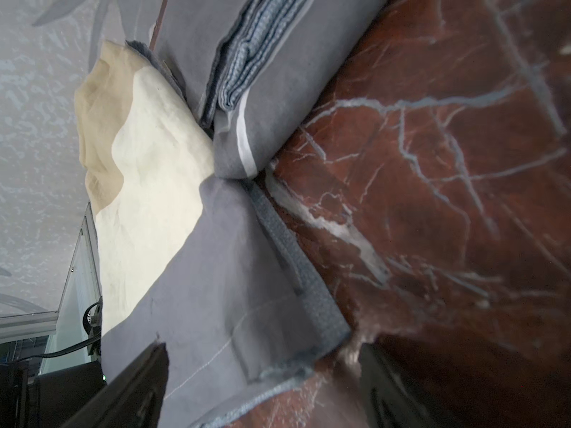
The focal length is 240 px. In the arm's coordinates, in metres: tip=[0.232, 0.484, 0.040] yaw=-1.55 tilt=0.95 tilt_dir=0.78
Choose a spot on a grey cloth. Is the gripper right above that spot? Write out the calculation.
Grey cloth: at (240, 309)
Spot straight below the gripper: (307, 335)
Error right in the picture: about -0.017 m
Error up in the picture: about 0.013 m
Picture right, in the arm's axes = (cos(yaw), sin(yaw)) = (cos(-1.55), sin(-1.55)) = (0.021, -1.000)
Picture up, in the arm's axes = (-sin(yaw), cos(yaw)) = (1.000, 0.021)
Move = error right * picture right + error up * picture up = -0.017 * (0.021, -1.000) + 0.013 * (1.000, 0.021) = (0.013, 0.017) m
New position = tip + move = (0.232, 0.484) + (0.013, 0.017) = (0.245, 0.501) m
Length of the move = sqrt(0.013^2 + 0.017^2) = 0.021 m
Lined up (within 0.02 m)? 0.021 >= 0.02, so no
